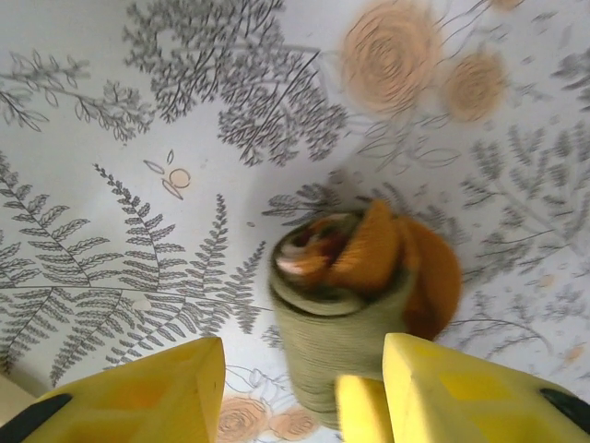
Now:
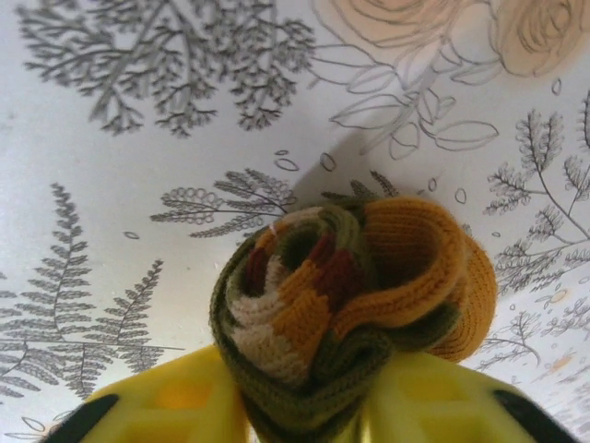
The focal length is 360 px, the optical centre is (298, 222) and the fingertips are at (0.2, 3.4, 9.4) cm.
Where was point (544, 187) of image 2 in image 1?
[502, 190]
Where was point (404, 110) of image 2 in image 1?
[397, 145]
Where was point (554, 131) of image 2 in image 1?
[495, 152]
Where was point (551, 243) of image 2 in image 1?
[522, 233]
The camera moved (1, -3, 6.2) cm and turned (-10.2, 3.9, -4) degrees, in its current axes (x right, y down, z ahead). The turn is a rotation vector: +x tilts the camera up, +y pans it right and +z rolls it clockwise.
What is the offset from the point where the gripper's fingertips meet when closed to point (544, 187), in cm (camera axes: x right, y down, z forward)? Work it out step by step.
Match in image 1: (502, 190)
Lens distortion: small
With the camera's turn undone = (502, 190) rotated by (10.2, -3.9, 4) degrees = (480, 140)
Shift in x = 480 − 544 = -64 px
Pixels from centre = 480 − 298 = 182 px
Depth = (focal length × move right − pixels from centre × move ahead) / shift = (360 × 1 − 182 × 6.2) / (-64) = (360 − 1128.4) / (-64) = -768.4 / (-64) = 12.0 cm
Right of the camera = (x − centre x) × depth / focal length = (544 − 298) × 12.0 / 360 = 8.2 cm
Down from the camera = (y − centre y) × depth / focal length = (187 − 222) × 12.0 / 360 = -1.2 cm
Offset = (right, down, depth) − fingertips = (8.2, -1.2, 12.0) − (0.2, 3.4, 9.4) = (8.0, -4.6, 2.6) cm
Between the fingers? no
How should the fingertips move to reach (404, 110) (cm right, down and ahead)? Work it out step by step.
Match in image 1: (397, 145)
Lens distortion: small
With the camera's turn undone = (397, 145) rotated by (10.2, -3.9, 4) degrees = (383, 83)
Shift in y = 83 − 110 = -27 px
Pixels from centre = 83 − 222 = -139 px
Depth = (focal length × move down − pixels from centre × move ahead) / shift = (360 × (-3) − (-139) × 6.2) / (-27) = (-1080 − (-861.8)) / (-27) = -218.2 / (-27) = 8.1 cm
Right of the camera = (x − centre x) × depth / focal length = (404 − 298) × 8.1 / 360 = 2.4 cm
Down from the camera = (y − centre y) × depth / focal length = (110 − 222) × 8.1 / 360 = -2.5 cm
Offset = (right, down, depth) − fingertips = (2.4, -2.5, 8.1) − (0.2, 3.4, 9.4) = (2.2, -5.9, -1.3) cm
Between the fingers? no
